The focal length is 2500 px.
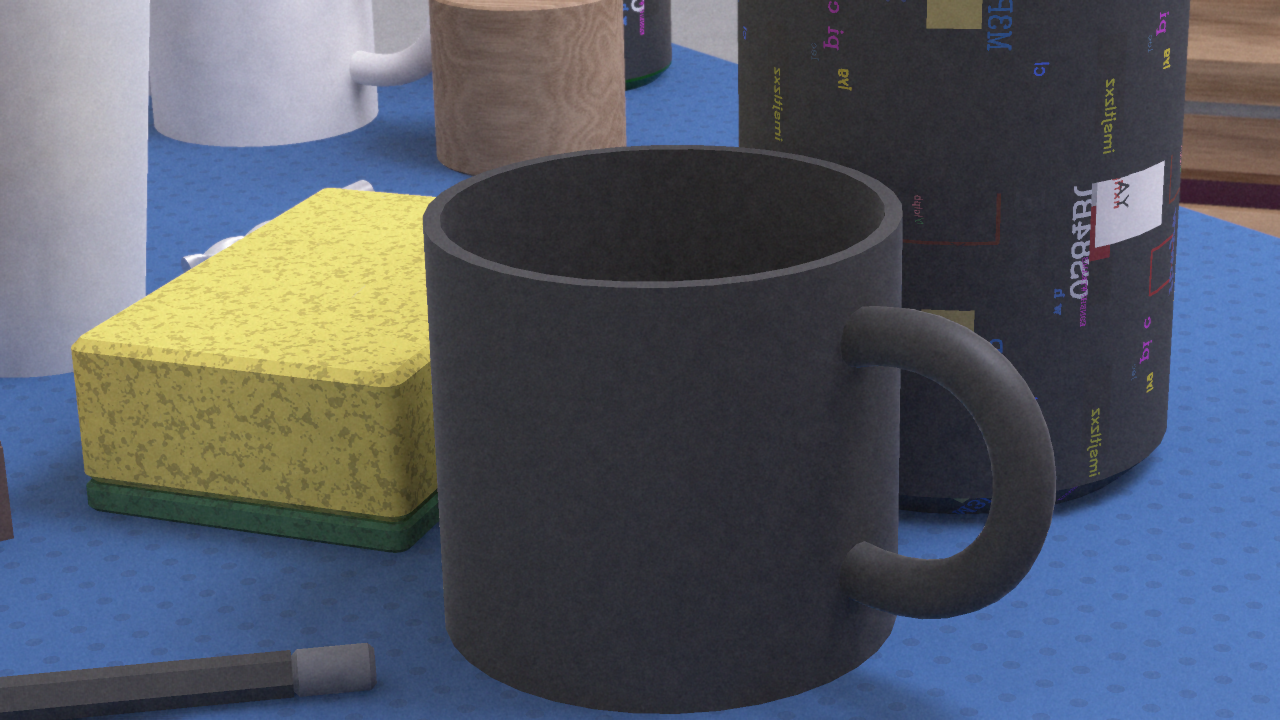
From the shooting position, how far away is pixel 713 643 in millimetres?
413

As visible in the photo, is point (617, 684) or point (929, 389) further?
point (929, 389)

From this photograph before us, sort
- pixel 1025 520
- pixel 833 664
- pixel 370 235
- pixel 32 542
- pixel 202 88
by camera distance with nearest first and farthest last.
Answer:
pixel 1025 520
pixel 833 664
pixel 32 542
pixel 370 235
pixel 202 88

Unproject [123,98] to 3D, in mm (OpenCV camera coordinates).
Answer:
(-116, -59, 561)

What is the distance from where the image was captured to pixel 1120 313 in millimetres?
479

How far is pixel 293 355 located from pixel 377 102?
32.0 cm

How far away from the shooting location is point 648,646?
0.413 meters

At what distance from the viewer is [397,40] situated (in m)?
3.850

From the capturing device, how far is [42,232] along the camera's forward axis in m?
0.559

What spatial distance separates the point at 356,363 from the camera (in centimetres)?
47.2

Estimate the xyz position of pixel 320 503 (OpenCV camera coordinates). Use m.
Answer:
(-0.061, 0.028, 0.480)

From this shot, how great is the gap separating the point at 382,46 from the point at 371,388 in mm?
3401

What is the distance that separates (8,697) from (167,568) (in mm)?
64

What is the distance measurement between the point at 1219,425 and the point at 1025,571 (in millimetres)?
144

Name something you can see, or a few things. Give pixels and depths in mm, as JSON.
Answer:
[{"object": "sponge", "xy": [275, 383], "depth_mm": 474}]

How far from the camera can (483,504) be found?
1.374 ft

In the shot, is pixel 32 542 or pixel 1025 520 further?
pixel 32 542

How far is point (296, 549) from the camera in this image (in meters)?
0.482
